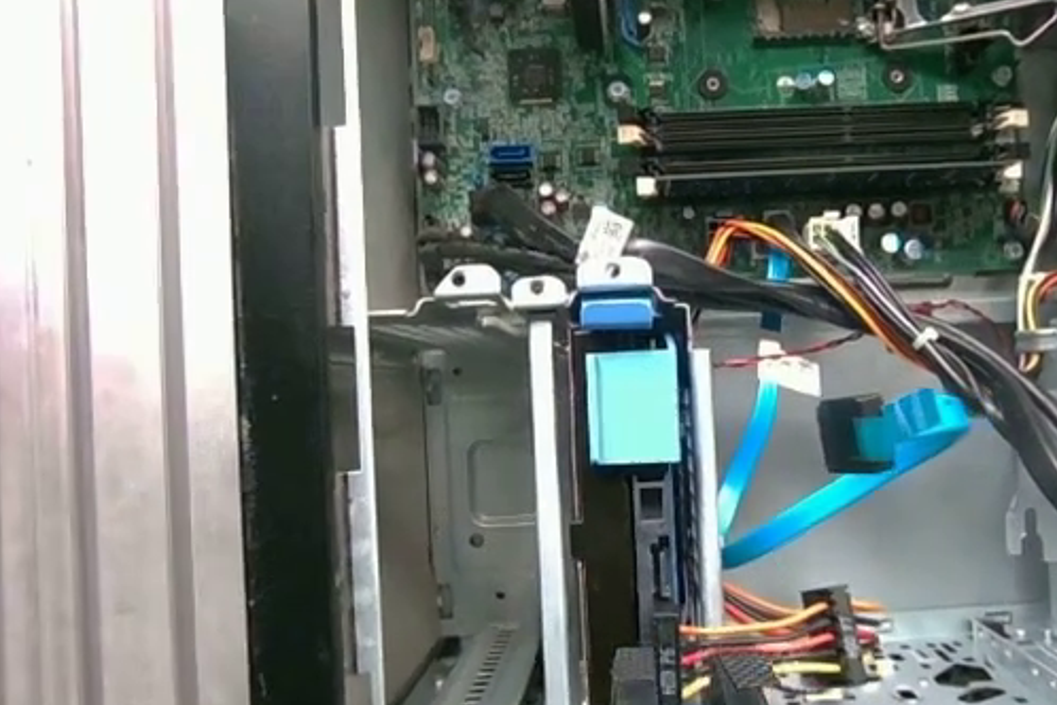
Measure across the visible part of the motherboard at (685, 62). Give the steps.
Actual size: about 24.3 cm
Edges: (414, 62), (1015, 62)
Size in the image = 1015 - 414 = 601 px
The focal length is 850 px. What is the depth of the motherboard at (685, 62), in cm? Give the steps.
Depth = focal length * actual size / size in the image = 850 * 24.3 / 601 = 34.4 cm
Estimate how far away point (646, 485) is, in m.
0.200
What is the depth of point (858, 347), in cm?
35.6
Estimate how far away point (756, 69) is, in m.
0.340
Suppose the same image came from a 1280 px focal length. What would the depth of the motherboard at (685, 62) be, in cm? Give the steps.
Depth = focal length * actual size / size in the image = 1280 * 24.3 / 601 = 51.8 cm
